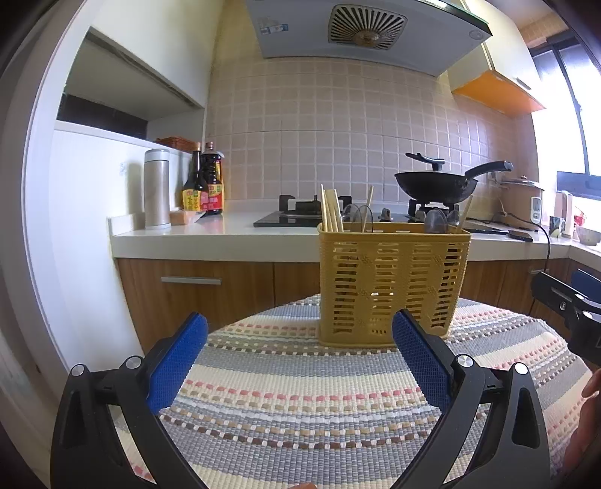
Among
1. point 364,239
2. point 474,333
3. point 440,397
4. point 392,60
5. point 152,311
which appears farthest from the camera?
point 392,60

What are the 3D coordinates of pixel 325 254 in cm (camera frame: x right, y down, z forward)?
(2.7, 0.5, 24.4)

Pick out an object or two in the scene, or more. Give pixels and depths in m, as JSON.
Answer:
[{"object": "kitchen counter", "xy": [210, 235], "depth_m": 0.404}, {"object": "striped woven mat", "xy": [301, 399], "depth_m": 0.191}]

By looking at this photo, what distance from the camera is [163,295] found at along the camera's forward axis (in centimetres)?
44.8

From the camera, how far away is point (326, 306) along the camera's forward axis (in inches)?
10.29

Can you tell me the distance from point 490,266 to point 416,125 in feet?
2.550

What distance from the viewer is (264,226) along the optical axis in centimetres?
48.9

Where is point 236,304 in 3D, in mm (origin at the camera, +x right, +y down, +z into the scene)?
(-132, 113, 450)

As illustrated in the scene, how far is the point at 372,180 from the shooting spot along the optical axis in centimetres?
94.9

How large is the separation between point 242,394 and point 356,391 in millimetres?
115

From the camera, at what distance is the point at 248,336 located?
29.5 centimetres

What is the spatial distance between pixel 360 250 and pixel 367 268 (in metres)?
0.022

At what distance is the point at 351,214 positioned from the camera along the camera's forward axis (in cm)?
70.4

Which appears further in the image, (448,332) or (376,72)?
(376,72)

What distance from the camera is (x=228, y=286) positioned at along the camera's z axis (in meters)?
0.439

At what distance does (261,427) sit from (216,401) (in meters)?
0.055

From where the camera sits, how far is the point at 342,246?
0.774ft

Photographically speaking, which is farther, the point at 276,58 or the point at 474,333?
the point at 276,58
